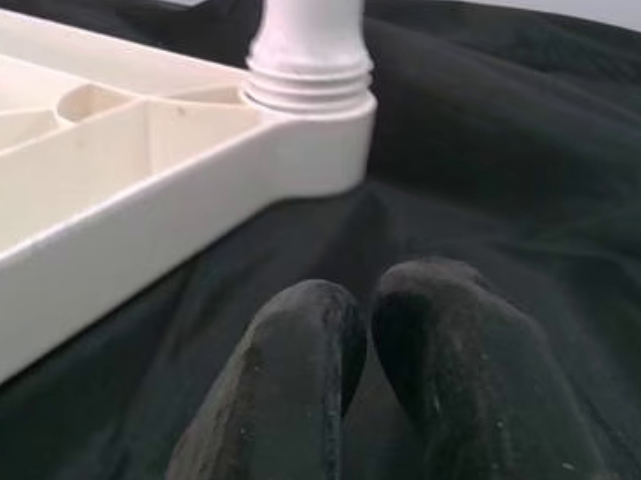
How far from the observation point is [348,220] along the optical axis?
0.226 meters

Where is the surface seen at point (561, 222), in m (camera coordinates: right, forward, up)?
(0.078, 0.231, 0.006)

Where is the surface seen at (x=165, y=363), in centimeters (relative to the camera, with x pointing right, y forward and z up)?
(-3.7, 16.7, -2.9)

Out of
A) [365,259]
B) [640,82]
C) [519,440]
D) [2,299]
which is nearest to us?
[519,440]

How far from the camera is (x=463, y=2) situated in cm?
41.1

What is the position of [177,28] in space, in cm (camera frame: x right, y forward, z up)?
(-8.0, 39.3, 11.9)

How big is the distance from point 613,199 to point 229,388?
20.3 cm

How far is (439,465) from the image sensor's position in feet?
0.235

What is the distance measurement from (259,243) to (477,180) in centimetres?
8.7

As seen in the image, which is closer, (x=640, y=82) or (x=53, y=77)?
(x=53, y=77)

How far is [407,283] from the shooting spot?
0.301 ft

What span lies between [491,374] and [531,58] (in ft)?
1.182

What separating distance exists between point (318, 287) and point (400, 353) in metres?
0.013

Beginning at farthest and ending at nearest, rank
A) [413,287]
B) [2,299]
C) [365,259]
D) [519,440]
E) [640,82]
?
[640,82], [365,259], [2,299], [413,287], [519,440]

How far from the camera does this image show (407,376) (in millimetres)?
87

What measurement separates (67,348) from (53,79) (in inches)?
4.76

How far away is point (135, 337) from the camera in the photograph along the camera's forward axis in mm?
176

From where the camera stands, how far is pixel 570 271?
0.206 m

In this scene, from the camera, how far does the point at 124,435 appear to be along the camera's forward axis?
0.468 feet

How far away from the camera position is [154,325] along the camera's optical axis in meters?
0.180

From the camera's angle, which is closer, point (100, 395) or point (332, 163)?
point (100, 395)
